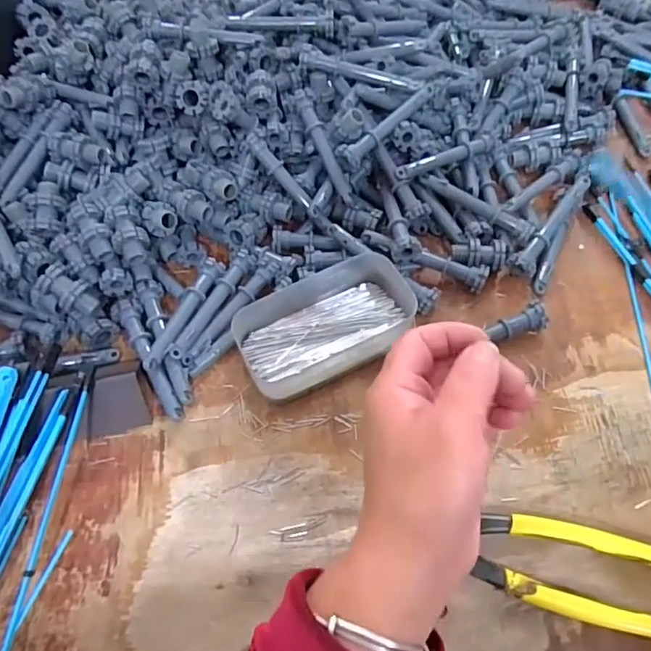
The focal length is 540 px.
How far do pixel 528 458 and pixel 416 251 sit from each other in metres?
0.16

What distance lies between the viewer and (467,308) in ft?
1.29

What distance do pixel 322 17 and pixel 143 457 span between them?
1.234 feet

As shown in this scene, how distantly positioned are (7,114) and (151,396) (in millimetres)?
256

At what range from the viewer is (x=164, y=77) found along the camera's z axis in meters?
0.41

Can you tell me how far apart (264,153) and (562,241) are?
0.24 metres

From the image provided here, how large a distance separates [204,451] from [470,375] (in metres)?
0.18

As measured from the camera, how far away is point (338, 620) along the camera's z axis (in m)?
0.22

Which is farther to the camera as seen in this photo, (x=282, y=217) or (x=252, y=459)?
(x=282, y=217)

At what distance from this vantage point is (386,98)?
0.43m

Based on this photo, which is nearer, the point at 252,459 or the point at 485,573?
the point at 485,573

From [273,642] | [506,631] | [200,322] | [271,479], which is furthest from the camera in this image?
[200,322]

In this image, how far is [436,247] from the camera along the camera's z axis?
0.42 metres

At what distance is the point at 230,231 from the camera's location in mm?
401

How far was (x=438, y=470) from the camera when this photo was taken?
0.22 metres

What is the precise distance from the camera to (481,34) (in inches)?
20.11

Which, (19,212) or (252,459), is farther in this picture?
(19,212)

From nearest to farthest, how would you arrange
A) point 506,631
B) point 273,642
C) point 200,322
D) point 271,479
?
point 273,642, point 506,631, point 271,479, point 200,322

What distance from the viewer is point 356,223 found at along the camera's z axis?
1.376 feet

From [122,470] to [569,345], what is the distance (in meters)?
0.31

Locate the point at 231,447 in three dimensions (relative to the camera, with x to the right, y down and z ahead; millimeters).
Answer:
(-60, 78, 343)

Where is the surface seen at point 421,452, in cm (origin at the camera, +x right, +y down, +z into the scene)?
(4.0, 5.3, 22.3)

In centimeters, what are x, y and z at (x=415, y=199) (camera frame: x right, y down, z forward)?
(6.8, -9.6, 41.0)
